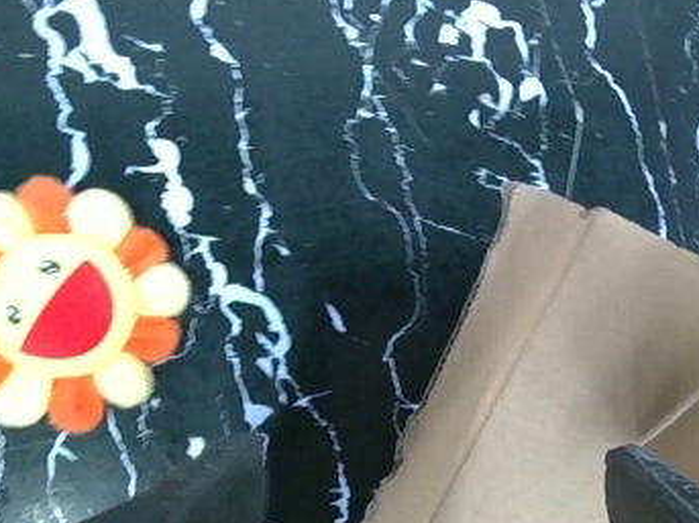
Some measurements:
Would a person facing the camera need to reach to their right to get the orange flower toy?
=> Yes
If the robot turns its camera a little to the left, does the orange flower toy move toward the middle of the view?
=> Yes
